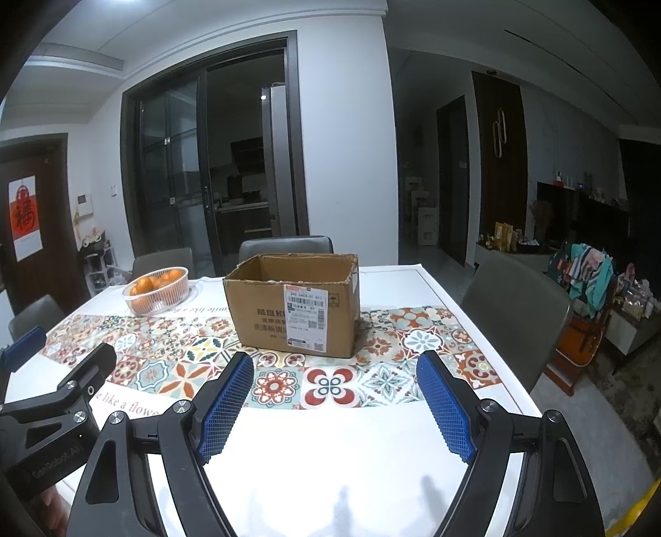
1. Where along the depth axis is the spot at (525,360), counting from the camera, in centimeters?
Looks like 37.9 cm.
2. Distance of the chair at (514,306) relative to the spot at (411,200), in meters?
Around 3.494 m.
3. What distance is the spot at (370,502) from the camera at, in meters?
Maybe 0.205 m.
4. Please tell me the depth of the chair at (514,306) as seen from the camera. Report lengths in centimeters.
It's about 46.2 cm away.
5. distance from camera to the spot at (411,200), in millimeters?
It's roughly 3600 mm from the lens.
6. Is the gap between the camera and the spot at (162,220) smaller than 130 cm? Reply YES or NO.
NO.
